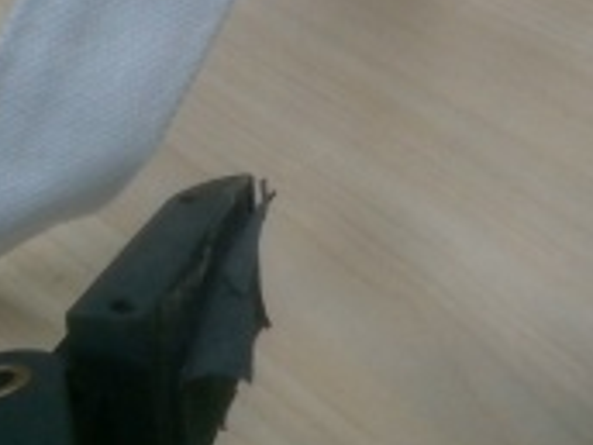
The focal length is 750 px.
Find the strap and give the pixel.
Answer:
(77,50)

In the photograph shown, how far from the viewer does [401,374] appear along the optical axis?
0.140m

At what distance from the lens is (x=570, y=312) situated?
5.35 inches

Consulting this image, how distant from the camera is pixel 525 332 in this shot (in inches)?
5.39

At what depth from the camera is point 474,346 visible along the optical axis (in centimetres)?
13.9

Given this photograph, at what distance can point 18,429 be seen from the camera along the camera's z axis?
0.067 meters

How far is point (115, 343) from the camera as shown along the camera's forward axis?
7.3 centimetres
